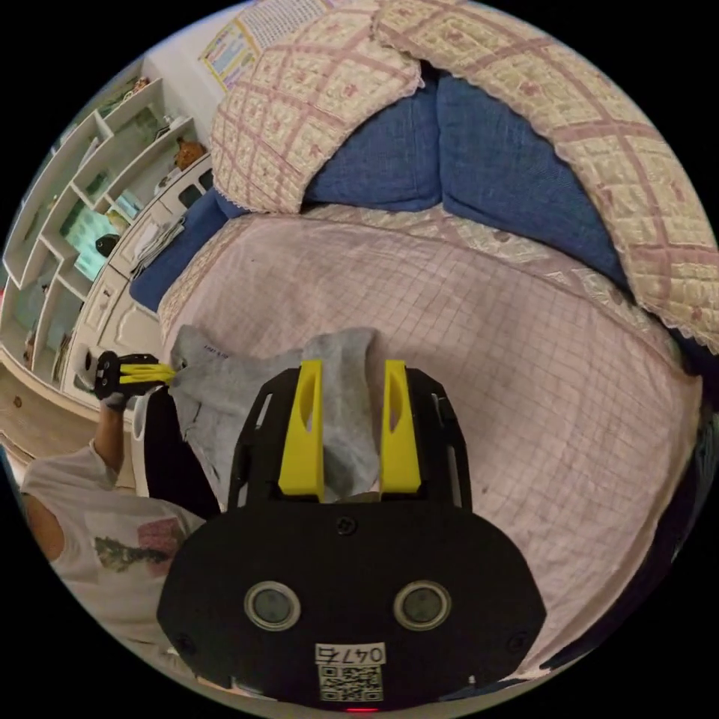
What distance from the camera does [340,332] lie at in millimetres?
280

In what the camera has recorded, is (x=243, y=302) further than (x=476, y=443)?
Yes

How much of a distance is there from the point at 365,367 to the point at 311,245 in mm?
318

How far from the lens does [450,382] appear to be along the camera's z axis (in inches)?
8.84

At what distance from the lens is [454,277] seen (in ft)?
0.892

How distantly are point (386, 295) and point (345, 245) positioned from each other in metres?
0.167

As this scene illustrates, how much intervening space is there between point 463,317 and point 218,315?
51.3 centimetres

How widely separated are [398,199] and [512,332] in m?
0.354

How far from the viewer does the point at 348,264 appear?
1.117 feet

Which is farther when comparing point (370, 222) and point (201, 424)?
point (370, 222)

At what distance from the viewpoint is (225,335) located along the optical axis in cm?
38.3

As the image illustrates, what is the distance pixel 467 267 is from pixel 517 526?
13.29 inches

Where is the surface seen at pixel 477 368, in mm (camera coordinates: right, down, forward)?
(130, 1, 220)

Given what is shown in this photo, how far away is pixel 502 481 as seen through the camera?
16.8 cm

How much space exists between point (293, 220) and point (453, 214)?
0.433 metres

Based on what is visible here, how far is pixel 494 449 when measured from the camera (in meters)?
0.184

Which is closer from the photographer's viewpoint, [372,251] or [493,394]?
[493,394]

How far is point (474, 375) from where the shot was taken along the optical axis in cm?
21.9

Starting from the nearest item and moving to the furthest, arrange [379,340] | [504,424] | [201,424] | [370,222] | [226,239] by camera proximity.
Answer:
1. [504,424]
2. [379,340]
3. [201,424]
4. [370,222]
5. [226,239]

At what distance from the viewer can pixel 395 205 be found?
0.374 metres

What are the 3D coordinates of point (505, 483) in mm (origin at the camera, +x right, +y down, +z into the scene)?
(146, 119, 166)

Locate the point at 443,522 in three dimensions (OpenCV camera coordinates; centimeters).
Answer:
(2.2, 4.2, 4.5)

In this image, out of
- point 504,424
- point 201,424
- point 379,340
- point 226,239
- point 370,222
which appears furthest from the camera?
point 226,239
